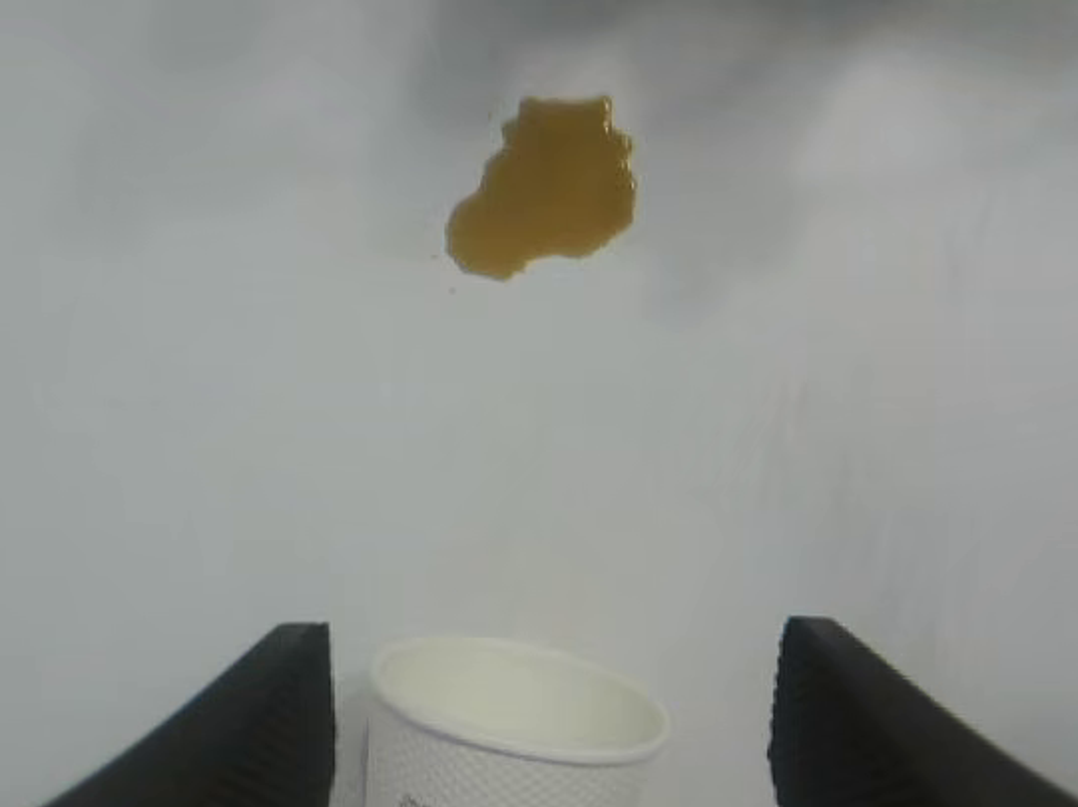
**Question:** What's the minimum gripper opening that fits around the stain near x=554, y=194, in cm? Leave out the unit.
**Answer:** 5.2

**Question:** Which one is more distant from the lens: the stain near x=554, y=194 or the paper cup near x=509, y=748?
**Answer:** stain

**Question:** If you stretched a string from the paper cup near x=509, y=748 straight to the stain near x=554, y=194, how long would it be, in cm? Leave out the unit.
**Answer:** 18.3

